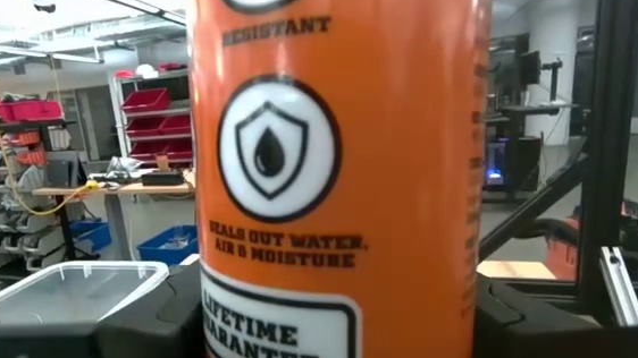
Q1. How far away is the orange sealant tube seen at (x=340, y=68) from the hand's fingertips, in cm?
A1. 7.0 centimetres.

